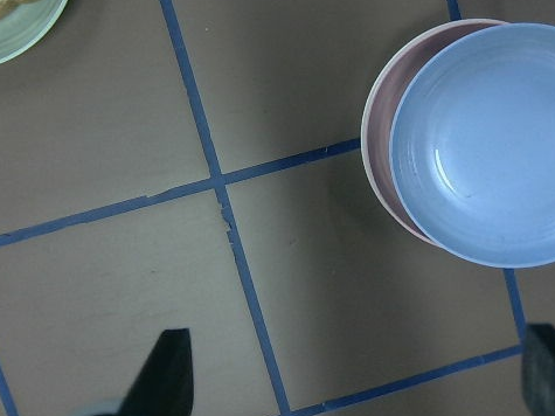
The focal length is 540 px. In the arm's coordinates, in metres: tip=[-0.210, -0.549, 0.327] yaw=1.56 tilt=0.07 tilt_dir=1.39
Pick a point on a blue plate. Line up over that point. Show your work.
Blue plate: pixel (517, 161)
Spot straight below the gripper: (300, 163)
Gap right in the image: about 0.175 m
Gap up in the image: about 0.007 m
Image right, in the arm's axes = (cos(yaw), sin(yaw)) = (cos(1.56), sin(1.56)) = (0.011, 1.000)
Image up, in the arm's axes = (-sin(yaw), cos(yaw)) = (-1.000, 0.011)
Move = gap right * image right + gap up * image up = 0.175 * (0.011, 1.000) + 0.007 * (-1.000, 0.011) = (-0.005, 0.175) m
New position = tip + move = (-0.210, -0.549) + (-0.005, 0.175) = (-0.215, -0.374) m
Length of the move = sqrt((-0.005)^2 + 0.175^2) = 0.175 m
Already lined up (within 0.02 m)? 0.175 >= 0.02, so no
